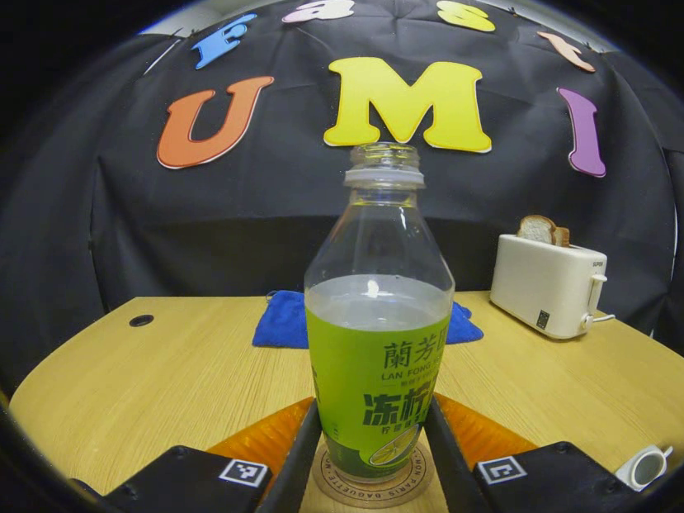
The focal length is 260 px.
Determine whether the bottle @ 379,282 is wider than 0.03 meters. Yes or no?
yes

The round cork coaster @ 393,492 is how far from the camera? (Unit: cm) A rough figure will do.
12 centimeters

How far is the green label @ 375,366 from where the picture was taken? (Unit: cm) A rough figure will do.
9 centimeters

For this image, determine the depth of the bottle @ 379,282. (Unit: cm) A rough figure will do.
8 centimeters

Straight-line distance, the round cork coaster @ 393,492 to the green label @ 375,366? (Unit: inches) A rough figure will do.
5 inches

